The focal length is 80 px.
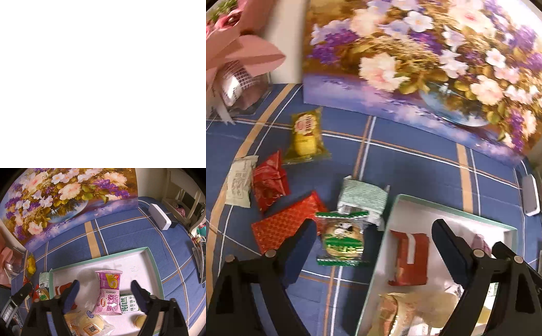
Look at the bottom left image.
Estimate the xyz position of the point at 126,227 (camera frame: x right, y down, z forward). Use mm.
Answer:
(76, -109, 246)

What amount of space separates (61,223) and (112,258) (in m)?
0.240

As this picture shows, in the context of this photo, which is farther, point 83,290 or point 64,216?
point 64,216

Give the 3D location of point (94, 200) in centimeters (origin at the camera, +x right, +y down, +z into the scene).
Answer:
(-3.6, -20.3, 22.1)

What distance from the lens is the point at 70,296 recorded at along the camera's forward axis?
75 mm

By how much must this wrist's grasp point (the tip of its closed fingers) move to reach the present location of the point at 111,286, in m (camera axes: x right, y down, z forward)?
(0.012, 0.019, 0.022)

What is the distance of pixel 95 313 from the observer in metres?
0.131

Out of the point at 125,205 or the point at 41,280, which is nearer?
the point at 41,280

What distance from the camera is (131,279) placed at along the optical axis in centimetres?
18.6

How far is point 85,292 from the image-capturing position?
0.632ft

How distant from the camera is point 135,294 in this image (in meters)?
0.082

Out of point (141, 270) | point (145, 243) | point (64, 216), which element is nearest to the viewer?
point (141, 270)

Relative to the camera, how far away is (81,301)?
0.607 ft

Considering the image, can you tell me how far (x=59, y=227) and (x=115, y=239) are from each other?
0.229 meters

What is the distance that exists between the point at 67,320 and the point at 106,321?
0.098m

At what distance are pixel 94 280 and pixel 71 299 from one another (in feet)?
0.413

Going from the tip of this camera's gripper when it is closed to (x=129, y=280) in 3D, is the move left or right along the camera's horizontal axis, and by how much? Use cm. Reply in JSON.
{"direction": "right", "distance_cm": 6.3}

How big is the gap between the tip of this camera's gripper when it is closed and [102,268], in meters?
0.080

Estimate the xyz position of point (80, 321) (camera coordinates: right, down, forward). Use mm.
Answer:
(-51, 137, 128)

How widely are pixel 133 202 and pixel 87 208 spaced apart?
18.5 centimetres

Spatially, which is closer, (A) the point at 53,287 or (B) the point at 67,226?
(A) the point at 53,287

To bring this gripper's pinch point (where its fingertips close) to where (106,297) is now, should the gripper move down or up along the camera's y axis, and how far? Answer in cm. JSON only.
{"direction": "down", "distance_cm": 3.7}

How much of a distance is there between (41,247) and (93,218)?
28.9 centimetres

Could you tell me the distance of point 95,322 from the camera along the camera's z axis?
12.5 centimetres

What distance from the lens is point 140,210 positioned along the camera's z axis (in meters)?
0.269

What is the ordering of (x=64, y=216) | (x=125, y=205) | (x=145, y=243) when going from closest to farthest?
(x=145, y=243) → (x=64, y=216) → (x=125, y=205)

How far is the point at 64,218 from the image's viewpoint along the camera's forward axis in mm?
243
